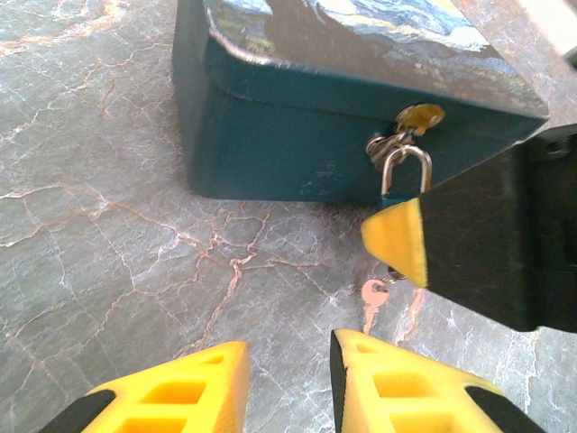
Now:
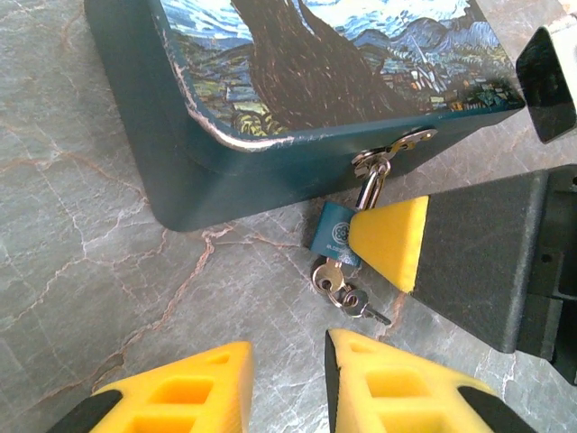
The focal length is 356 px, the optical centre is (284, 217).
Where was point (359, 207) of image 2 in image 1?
moved
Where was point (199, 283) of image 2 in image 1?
[232, 305]
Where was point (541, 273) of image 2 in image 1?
moved
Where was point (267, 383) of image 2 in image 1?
[299, 390]
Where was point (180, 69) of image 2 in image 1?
moved
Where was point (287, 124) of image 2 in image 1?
moved
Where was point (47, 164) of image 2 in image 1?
[97, 214]
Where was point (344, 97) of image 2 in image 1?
moved
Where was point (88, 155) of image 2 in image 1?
[129, 203]
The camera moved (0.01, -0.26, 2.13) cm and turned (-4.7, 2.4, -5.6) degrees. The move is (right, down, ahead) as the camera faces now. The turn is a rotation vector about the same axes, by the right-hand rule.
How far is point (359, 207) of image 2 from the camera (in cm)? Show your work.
Same point in image 1: it moved, so can't triangulate
Estimated depth: about 15.0 cm
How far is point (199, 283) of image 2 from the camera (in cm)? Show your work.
Same point in image 1: (232, 305)
Lens distortion: small
Without the rotation = (232, 305) rotated by (4.7, -2.4, 5.6) degrees = (211, 269)
Disparity in y = 269 - 283 = -14 px
Pixels from centre = 269 - 217 = 52 px
Depth = (focal length * move down - pixels from centre * move ahead) / disparity = (356 * (-0.26) - 52 * 2.13) / (-14) = (-92.56 - 110.76) / (-14) = -203.32 / (-14) = 14.5 cm
